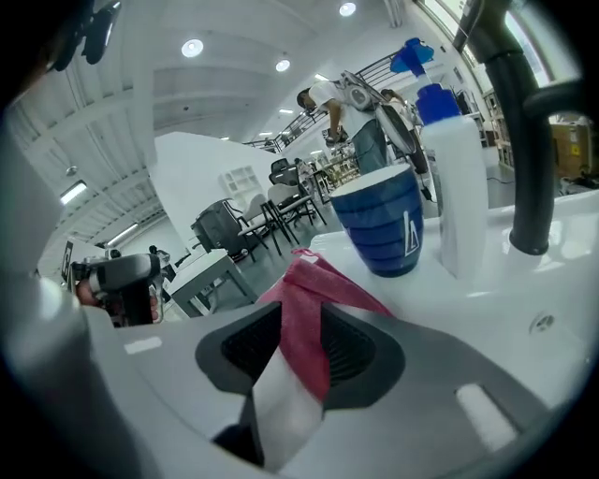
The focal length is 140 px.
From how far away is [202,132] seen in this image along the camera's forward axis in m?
5.20

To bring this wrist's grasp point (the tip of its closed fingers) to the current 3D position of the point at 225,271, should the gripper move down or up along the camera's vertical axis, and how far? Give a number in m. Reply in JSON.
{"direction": "down", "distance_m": 0.175}

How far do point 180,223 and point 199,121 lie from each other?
6.04 meters

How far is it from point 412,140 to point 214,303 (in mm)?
1961

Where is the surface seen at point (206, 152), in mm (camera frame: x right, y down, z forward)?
(-2471, -2167, 3046)

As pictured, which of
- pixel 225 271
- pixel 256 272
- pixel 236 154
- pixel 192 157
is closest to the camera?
pixel 225 271

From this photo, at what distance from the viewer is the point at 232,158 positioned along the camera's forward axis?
3584mm

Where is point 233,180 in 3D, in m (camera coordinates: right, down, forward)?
(-1.779, -1.444, 3.478)

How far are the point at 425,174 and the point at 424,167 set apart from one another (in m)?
0.18

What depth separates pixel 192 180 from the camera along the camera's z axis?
2.68 meters

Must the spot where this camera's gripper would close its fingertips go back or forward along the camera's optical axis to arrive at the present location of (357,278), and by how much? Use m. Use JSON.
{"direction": "forward", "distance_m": 0.043}

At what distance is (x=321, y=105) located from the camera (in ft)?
3.02

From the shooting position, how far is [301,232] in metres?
2.09

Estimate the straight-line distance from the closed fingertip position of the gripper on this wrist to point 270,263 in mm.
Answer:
1559

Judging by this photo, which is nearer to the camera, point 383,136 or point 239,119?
point 383,136

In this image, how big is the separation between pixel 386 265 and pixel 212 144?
184.98 inches

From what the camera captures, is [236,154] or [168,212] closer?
[168,212]

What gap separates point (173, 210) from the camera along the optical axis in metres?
2.15

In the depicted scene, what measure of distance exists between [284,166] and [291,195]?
1.902 ft

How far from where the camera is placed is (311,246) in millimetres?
274

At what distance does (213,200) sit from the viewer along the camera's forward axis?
3009 millimetres

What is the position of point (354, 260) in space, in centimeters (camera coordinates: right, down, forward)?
(7.1, 3.5, 17.7)

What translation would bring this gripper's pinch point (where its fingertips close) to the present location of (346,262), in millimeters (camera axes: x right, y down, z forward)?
(70, -14, 76)

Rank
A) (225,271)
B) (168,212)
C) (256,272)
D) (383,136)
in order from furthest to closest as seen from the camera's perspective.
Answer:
(168,212), (256,272), (383,136), (225,271)

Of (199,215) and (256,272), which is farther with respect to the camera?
(199,215)

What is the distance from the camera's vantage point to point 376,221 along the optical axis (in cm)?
9.4

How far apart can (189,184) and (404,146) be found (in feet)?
12.26
